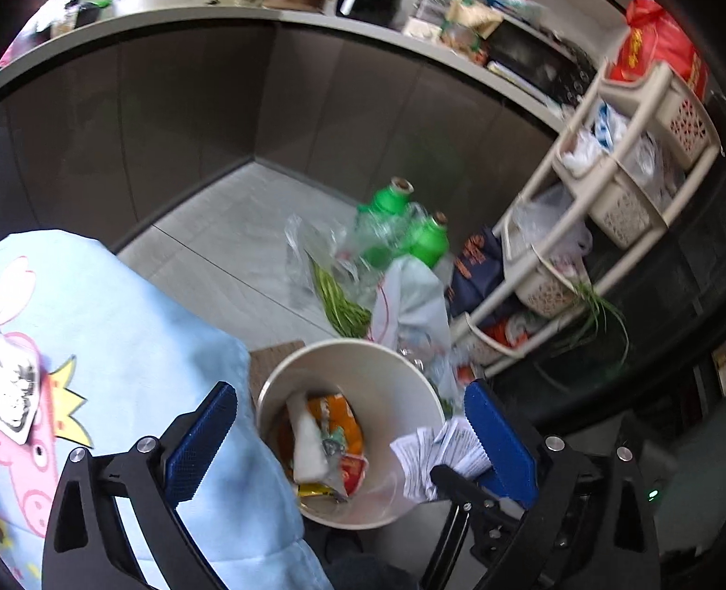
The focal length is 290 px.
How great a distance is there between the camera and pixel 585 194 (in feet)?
1.33

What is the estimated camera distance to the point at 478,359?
2.723 ft

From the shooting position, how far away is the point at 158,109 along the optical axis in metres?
0.57

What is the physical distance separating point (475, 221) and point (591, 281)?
58.3 cm

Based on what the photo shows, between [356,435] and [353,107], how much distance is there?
1.07 m

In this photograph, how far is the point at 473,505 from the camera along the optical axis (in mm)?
130

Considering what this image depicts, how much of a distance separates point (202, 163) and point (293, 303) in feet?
2.35

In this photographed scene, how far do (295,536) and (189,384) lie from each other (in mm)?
109

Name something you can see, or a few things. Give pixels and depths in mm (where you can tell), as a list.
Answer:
- soft white paper towel (307, 441): 310 mm
- crumpled silver foil packet (10, 395)
- bin (351, 367): 348 mm
- pale blue cartoon cloth (141, 329): 144 mm

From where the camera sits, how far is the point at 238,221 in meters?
1.00

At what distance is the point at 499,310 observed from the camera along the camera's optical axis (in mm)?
748

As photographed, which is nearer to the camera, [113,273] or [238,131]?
[113,273]

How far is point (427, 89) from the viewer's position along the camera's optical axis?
78.4cm

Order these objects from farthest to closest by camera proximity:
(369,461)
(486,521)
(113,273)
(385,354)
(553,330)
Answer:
(553,330) → (369,461) → (385,354) → (113,273) → (486,521)

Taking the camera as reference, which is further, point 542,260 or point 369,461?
point 542,260

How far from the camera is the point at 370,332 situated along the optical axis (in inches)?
30.33

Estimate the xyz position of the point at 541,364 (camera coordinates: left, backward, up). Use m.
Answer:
(-0.528, -0.707, -0.199)

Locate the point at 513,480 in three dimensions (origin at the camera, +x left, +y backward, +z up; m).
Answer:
(-0.047, -0.066, -0.056)
